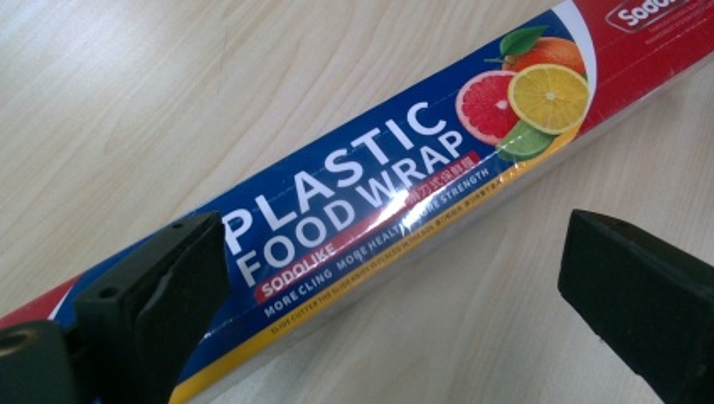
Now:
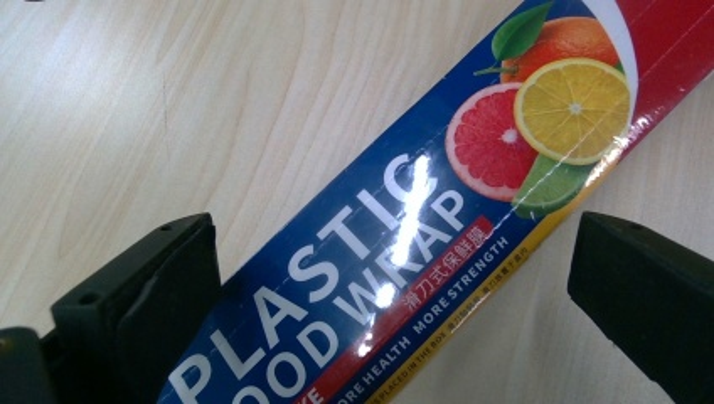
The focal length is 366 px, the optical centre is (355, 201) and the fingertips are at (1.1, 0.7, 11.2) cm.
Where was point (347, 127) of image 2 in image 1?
[373, 97]
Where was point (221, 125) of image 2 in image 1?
[268, 76]
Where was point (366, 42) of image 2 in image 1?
[399, 39]
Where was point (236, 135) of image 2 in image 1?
[279, 86]
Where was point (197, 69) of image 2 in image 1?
[257, 29]
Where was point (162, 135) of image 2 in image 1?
[216, 73]
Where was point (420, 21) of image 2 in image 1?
[445, 33]
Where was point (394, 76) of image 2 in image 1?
[417, 69]
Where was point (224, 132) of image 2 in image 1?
[270, 82]
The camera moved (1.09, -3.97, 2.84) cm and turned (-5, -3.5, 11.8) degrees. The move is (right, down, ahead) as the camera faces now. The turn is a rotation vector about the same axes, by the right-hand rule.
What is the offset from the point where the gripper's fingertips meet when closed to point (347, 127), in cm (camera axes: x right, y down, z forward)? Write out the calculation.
Match in image 1: (373, 97)
Lens distortion: small
With the camera's turn undone = (373, 97) rotated by (5, 3.5, -11.8) degrees = (370, 57)
Parallax in y = 57 - 127 = -70 px
Pixels from centre = 57 - 201 = -144 px
Depth = (focal length * move down - pixels from centre * move ahead) / parallax = (366 * (-3.97) - (-144) * 2.84) / (-70) = (-1453.02 - (-408.96)) / (-70) = -1044.06 / (-70) = 14.9 cm
Right of the camera = (x - centre x) * depth / focal length = (347 - 355) * 14.9 / 366 = -0.3 cm
Down from the camera = (y - centre y) * depth / focal length = (127 - 201) * 14.9 / 366 = -3.0 cm
Offset = (right, down, depth) - fingertips = (-0.3, -3.0, 14.9) - (1.1, 0.7, 11.2) = (-1.4, -3.7, 3.7) cm
Between the fingers? no
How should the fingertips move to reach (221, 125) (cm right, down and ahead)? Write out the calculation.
Match in image 1: (268, 76)
Lens distortion: small
With the camera's turn undone = (268, 76) rotated by (5, 3.5, -11.8) degrees = (261, 60)
Parallax in y = 60 - 125 = -65 px
Pixels from centre = 60 - 201 = -141 px
Depth = (focal length * move down - pixels from centre * move ahead) / parallax = (366 * (-3.97) - (-141) * 2.84) / (-65) = (-1453.02 - (-400.44)) / (-65) = -1052.58 / (-65) = 16.2 cm
Right of the camera = (x - centre x) * depth / focal length = (221 - 355) * 16.2 / 366 = -5.9 cm
Down from the camera = (y - centre y) * depth / focal length = (125 - 201) * 16.2 / 366 = -3.4 cm
Offset = (right, down, depth) - fingertips = (-5.9, -3.4, 16.2) - (1.1, 0.7, 11.2) = (-7.0, -4.1, 5.0) cm
Between the fingers? no
